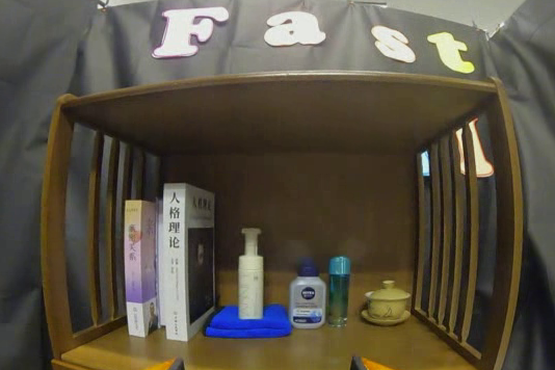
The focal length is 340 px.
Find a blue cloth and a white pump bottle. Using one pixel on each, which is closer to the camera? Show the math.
Blue cloth: at (229, 325), depth ≈ 51.3 cm
White pump bottle: at (252, 263), depth ≈ 58.0 cm
Comparison: 51.3 < 58.0
Closer to the camera: blue cloth
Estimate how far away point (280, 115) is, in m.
0.464
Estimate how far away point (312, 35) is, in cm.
91.5
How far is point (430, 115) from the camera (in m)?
0.414
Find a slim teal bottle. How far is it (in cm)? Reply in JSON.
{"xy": [340, 265], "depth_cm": 56.1}
